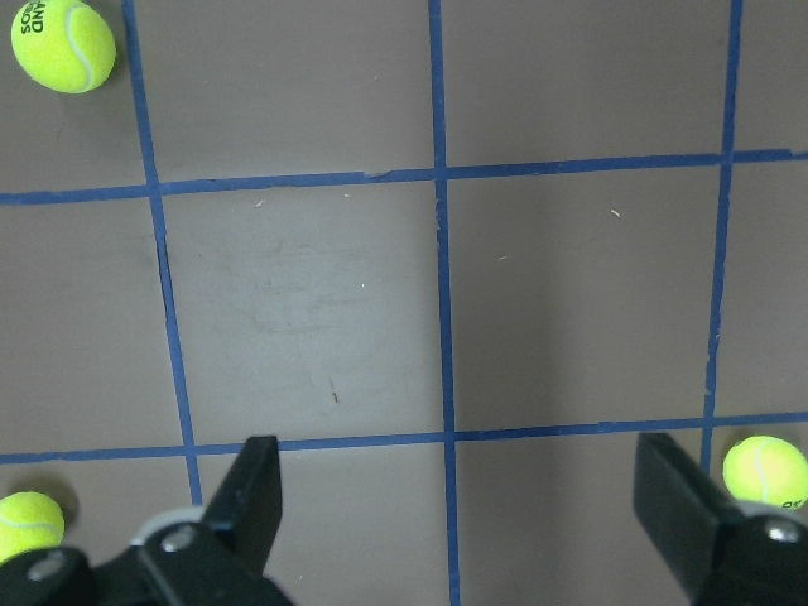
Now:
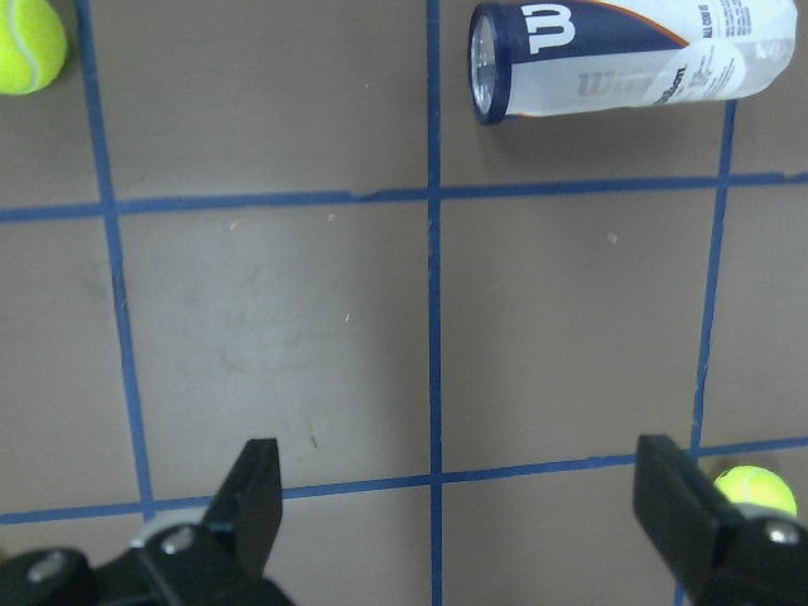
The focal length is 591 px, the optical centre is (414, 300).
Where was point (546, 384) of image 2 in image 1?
[550, 353]
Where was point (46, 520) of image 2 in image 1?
[107, 460]
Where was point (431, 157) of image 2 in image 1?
[437, 139]
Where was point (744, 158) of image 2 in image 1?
[748, 135]
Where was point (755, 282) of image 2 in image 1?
[763, 256]
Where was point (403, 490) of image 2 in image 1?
[418, 446]
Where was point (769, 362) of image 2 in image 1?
[779, 337]
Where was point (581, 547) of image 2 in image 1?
[587, 510]
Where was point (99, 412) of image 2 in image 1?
[149, 367]
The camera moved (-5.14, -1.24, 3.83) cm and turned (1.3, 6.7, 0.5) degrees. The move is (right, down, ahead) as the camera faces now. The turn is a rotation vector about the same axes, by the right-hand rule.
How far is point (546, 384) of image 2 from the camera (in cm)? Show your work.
In image 1: (550, 353)
Lens distortion: small
Without the rotation = (550, 353) rotated by (-1.3, -6.7, -0.5) degrees = (480, 365)
Disparity in x = 480 - 546 = -66 px
Pixels from centre = 480 - 414 = 66 px
Depth = (focal length * move right - pixels from centre * move ahead) / disparity = (591 * (-5.14) - 66 * 3.83) / (-66) = (-3037.74 - 252.78) / (-66) = -3290.52 / (-66) = 49.9 cm
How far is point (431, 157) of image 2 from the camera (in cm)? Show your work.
In image 1: (437, 139)
Lens distortion: small
Without the rotation = (437, 139) rotated by (-1.3, -6.7, -0.5) degrees = (367, 153)
Disparity in x = 367 - 431 = -64 px
Pixels from centre = 367 - 414 = -47 px
Depth = (focal length * move right - pixels from centre * move ahead) / disparity = (591 * (-5.14) - (-47) * 3.83) / (-64) = (-3037.74 - (-180.01)) / (-64) = -2857.73 / (-64) = 44.7 cm
